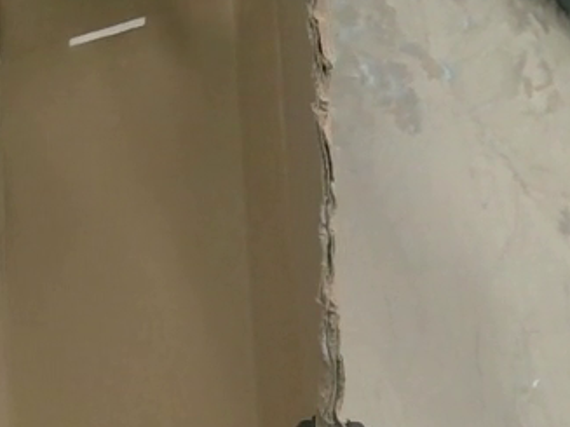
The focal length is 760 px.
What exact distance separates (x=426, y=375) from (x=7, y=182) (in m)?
0.316

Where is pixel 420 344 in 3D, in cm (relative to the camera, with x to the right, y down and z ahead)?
(10.3, 9.8, 55.7)

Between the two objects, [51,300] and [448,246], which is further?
[448,246]

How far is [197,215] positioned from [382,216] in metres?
0.241

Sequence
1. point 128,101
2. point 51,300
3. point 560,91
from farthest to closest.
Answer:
point 560,91
point 51,300
point 128,101

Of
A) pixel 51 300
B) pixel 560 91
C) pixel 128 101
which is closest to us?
pixel 128 101

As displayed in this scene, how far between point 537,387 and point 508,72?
0.261 metres

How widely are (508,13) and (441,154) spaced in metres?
0.147

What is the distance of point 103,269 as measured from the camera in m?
0.397

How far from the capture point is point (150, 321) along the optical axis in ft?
1.241

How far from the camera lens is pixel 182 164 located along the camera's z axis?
36.4cm

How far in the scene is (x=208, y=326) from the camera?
1.174 feet

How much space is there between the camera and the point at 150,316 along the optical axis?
0.378m

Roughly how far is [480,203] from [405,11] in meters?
0.165

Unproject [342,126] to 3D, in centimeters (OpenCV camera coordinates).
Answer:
(4.5, -6.5, 57.5)

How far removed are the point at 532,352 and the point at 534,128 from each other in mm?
188

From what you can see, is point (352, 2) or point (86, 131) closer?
point (86, 131)

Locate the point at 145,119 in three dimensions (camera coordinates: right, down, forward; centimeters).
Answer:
(-6.7, -4.5, 37.7)

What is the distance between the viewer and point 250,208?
0.338 metres

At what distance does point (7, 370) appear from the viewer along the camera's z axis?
44.6cm

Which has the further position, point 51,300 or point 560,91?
point 560,91

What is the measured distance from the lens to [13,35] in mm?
433

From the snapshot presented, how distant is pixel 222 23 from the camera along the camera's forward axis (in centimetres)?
35.6
